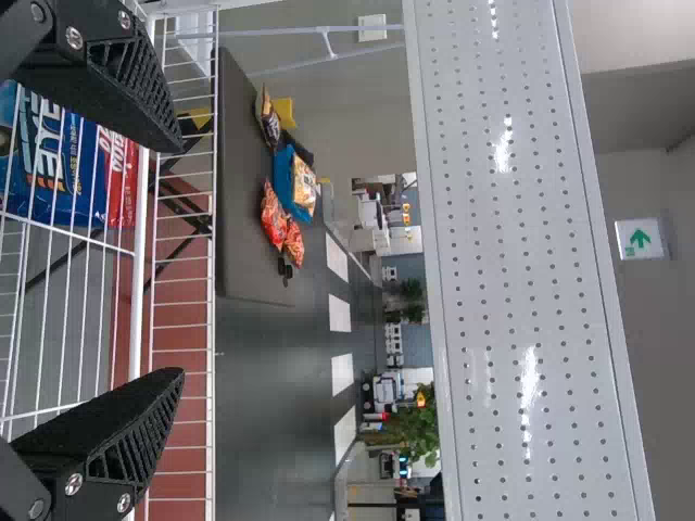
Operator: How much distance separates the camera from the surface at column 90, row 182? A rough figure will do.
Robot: approximately 492 millimeters
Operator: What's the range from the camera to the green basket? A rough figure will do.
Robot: green basket not found
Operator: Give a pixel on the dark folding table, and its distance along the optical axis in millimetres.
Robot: column 241, row 163, 1345 millimeters
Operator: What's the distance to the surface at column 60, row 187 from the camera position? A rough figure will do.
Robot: approximately 466 millimeters
